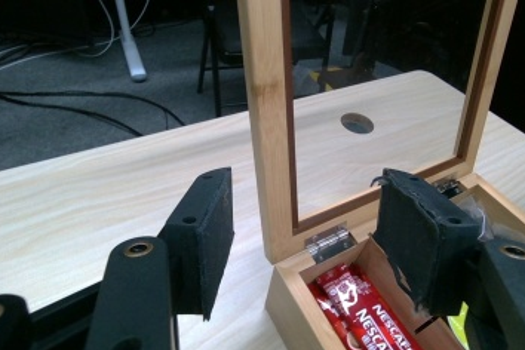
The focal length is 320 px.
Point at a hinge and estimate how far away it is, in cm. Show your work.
Pixel: (331, 240)
Endpoints: (324, 232), (335, 254)
Size in pixels = sqrt((335 - 324)^2 + (254 - 232)^2) = 25 px
Real size ≈ 1.8 cm
Depth = focal length * real size / size in pixels = 320 * 1.8 / 25 = 23.0 cm
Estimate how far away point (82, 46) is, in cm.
168.5
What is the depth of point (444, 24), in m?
0.233
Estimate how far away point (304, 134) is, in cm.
20.2
